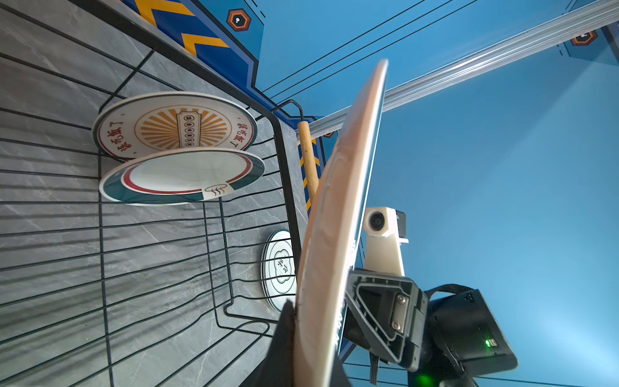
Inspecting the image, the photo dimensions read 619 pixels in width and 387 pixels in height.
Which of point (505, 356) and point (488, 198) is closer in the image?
point (505, 356)

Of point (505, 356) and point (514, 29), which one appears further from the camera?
point (514, 29)

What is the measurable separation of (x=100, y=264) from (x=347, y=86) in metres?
0.668

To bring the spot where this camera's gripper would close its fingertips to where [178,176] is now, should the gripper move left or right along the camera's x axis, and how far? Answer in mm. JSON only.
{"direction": "left", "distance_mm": 159}

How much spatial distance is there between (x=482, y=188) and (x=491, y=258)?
0.561 feet

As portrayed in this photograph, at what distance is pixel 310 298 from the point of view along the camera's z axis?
0.068m

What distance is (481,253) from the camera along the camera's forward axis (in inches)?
22.68

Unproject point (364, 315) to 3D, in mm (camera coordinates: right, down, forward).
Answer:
(51, 95, 175)

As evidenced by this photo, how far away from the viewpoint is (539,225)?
1.739ft

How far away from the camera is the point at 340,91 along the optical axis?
2.224 ft

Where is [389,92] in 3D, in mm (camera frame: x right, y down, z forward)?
(285, -297, 706)

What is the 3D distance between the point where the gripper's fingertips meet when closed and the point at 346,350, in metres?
0.792

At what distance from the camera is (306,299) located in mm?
70

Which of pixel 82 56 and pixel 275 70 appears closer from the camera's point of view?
pixel 82 56

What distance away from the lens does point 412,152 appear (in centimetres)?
68.4

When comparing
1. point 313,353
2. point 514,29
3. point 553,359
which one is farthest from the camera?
point 514,29

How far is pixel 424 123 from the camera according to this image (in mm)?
675

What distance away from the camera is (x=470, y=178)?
1.986 ft

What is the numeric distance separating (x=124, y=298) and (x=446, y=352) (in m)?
0.371

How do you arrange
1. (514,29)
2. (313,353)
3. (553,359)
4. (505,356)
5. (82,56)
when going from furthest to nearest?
(514,29) → (553,359) → (82,56) → (505,356) → (313,353)

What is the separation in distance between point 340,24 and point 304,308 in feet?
1.781

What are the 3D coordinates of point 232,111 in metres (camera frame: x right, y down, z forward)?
(-0.083, -0.089, 0.262)

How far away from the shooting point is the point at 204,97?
0.220 metres

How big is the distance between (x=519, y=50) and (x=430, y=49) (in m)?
0.227

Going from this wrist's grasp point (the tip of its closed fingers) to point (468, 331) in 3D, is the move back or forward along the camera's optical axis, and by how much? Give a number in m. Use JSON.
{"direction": "forward", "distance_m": 0.130}

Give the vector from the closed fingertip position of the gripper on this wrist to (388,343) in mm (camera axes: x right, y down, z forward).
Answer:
(72, 68, 85)

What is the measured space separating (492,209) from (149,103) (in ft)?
2.492
